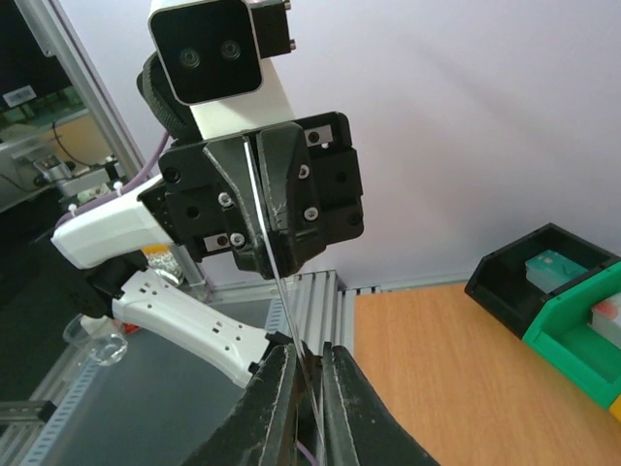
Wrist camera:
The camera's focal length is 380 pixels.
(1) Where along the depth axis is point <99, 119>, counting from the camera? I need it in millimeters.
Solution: 635 mm
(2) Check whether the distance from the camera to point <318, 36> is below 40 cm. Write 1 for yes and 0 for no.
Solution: 0
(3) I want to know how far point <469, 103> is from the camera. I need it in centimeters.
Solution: 57.6 cm
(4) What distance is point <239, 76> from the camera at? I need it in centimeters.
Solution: 16.9 cm
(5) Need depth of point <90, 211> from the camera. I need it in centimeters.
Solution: 39.8 cm
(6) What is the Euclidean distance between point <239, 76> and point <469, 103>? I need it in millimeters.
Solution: 507 mm
